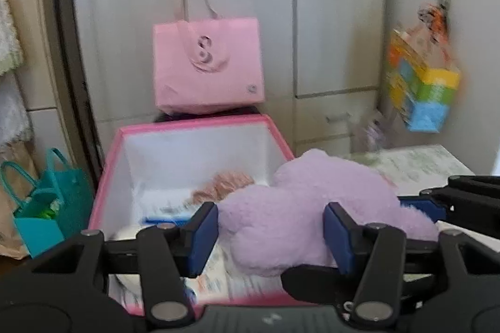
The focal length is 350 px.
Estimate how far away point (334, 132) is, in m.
1.34
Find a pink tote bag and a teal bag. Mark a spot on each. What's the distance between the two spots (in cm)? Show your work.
Pink tote bag: at (207, 63), depth ≈ 97.5 cm
Teal bag: at (67, 206), depth ≈ 91.5 cm
Offset across the image ≈ 61.0 cm
Depth offset = 97.5 - 91.5 = 6.0 cm
Distance = √(offset across the image² + depth offset²) = √(61.0² + 6.0²) = 61.3 cm
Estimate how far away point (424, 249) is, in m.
0.09
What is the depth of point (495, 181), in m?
0.18
